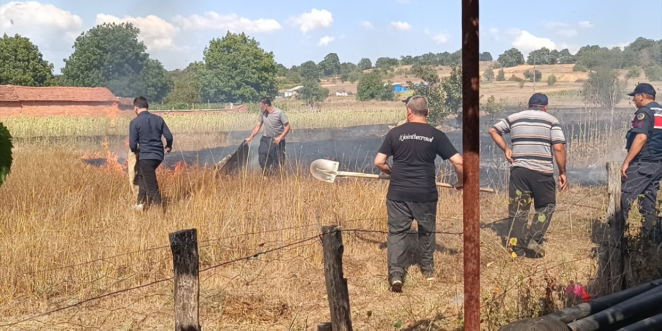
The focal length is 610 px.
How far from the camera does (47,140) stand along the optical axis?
17.2m

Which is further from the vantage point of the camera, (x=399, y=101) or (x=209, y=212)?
(x=399, y=101)

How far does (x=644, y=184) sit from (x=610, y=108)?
950cm

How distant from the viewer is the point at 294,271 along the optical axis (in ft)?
20.8

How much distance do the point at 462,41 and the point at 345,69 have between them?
43.3 meters

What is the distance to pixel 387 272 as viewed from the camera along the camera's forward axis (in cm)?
649

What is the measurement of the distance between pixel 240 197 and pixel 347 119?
19.3 metres

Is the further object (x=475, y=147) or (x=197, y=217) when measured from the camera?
(x=197, y=217)

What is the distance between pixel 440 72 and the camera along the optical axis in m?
18.6

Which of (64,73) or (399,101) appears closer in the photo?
(399,101)

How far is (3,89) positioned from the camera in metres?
41.5

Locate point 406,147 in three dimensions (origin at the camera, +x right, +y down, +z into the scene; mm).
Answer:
(735, -173, 5926)

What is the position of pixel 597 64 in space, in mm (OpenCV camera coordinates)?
(8573, -3258, 19688)

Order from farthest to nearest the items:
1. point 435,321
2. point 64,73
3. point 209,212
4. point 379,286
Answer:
point 64,73
point 209,212
point 379,286
point 435,321

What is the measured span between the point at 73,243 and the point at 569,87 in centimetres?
2397

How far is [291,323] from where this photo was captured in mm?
5027

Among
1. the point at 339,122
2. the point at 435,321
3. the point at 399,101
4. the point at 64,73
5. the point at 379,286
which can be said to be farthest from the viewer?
the point at 64,73

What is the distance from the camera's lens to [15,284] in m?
5.87

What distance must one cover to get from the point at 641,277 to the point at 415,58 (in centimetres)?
3931

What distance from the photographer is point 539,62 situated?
37969 millimetres

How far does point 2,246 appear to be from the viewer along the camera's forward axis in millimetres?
6258

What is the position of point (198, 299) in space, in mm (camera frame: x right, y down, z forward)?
(-790, 800, 3641)

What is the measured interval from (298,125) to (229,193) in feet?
54.9
